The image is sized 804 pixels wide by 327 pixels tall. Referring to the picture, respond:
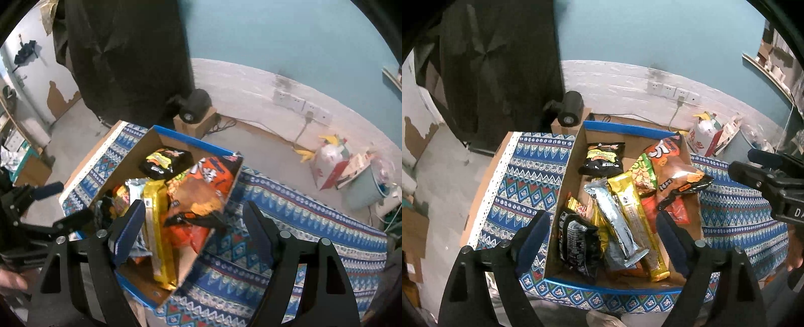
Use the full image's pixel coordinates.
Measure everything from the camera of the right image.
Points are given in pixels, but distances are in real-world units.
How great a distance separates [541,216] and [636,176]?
0.207m

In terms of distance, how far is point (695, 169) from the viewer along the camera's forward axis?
0.204 m

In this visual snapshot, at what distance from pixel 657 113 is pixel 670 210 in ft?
2.693

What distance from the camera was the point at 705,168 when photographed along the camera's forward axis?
1.231 ft

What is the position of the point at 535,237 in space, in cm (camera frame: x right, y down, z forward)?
(-4.1, 4.2, 8.3)

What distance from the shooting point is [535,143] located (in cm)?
41.8

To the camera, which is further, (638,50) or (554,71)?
(554,71)

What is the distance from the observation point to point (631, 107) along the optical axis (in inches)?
36.07

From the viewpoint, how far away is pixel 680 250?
0.068m

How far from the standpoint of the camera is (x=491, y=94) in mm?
380

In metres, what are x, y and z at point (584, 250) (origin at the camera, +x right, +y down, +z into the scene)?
(-0.023, 0.109, 0.187)

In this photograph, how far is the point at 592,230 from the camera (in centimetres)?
18.9

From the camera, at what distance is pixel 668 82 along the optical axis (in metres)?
0.710

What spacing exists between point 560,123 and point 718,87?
3.188ft

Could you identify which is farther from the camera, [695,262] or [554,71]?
[554,71]

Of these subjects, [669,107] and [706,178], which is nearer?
[706,178]

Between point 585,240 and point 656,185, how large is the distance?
0.149 metres
